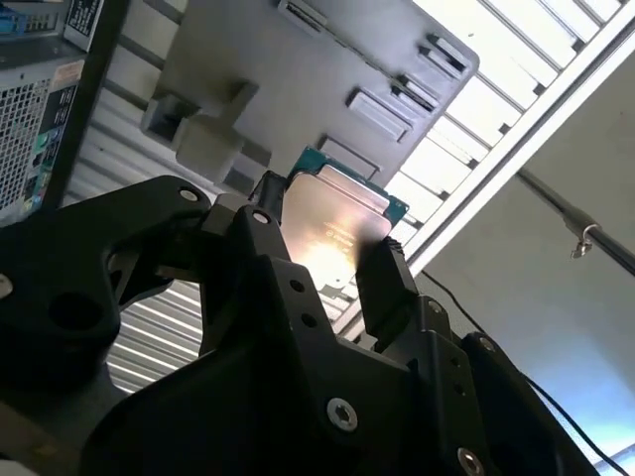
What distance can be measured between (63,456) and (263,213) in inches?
2.86

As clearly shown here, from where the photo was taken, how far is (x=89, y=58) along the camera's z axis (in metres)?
0.301

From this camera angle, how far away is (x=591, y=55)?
32.0cm

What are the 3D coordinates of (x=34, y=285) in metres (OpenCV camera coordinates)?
(-0.045, 0.008, 0.061)

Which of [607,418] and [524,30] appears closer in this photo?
[524,30]

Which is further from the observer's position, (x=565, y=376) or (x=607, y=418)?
(x=607, y=418)

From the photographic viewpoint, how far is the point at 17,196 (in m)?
0.315

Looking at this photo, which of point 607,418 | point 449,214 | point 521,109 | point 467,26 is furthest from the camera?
point 607,418

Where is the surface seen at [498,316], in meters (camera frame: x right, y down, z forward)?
(0.737, 0.323, 1.583)

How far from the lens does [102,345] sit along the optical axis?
61 mm

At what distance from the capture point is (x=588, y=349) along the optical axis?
5.566ft

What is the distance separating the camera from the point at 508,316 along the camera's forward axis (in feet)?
5.196

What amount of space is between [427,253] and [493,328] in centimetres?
139.5

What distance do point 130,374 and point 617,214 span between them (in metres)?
1.558

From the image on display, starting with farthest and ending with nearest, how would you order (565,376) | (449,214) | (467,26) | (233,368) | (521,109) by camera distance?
(565,376) → (449,214) → (521,109) → (467,26) → (233,368)

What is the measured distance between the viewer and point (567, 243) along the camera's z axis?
1402 millimetres

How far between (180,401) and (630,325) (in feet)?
6.850

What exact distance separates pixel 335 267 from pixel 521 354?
6.076ft

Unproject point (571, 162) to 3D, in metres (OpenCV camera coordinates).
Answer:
(0.814, -0.241, 1.244)

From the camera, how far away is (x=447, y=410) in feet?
0.245

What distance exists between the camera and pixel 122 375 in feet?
1.709

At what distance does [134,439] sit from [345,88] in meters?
0.318

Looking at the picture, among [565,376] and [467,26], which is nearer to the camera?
[467,26]
